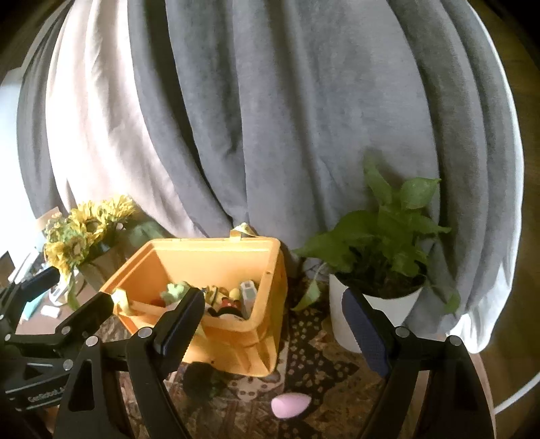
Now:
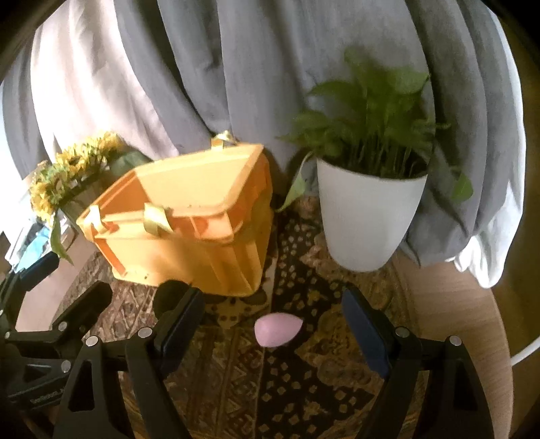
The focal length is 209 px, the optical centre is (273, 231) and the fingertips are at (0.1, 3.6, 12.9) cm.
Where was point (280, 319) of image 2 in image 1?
[293, 397]
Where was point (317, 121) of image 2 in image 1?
[332, 241]
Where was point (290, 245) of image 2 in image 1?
[300, 329]
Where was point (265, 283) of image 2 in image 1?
[279, 364]
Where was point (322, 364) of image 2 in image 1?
[325, 429]
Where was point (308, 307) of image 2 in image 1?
[316, 385]
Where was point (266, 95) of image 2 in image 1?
[284, 194]
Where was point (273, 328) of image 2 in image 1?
[286, 405]
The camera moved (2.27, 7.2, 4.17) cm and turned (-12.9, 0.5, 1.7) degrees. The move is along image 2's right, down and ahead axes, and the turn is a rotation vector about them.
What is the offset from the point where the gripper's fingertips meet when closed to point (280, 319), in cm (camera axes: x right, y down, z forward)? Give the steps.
Match in image 1: (293, 397)
Lens distortion: too large to triangulate
Depth by eye ≈ 20.9 cm
Right of the camera ≈ 0.8 cm
Down from the camera ≈ 9.4 cm
From the fingertips = (right, down, depth) − fingertips = (0.8, 9.4, 20.9) − (0.1, 3.6, 12.9) = (0.7, 5.8, 8.0) cm
Between the fingers? no
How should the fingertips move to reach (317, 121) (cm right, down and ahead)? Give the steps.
Match in image 1: (332, 241)
Lens distortion: too large to triangulate
Depth by eye ≈ 18.2 cm
Right of the camera ≈ 4.3 cm
Down from the camera ≈ -10.9 cm
From the fingertips = (right, down, depth) − fingertips = (4.3, -10.9, 18.2) − (0.1, 3.6, 12.9) = (4.2, -14.5, 5.3) cm
Between the fingers? no
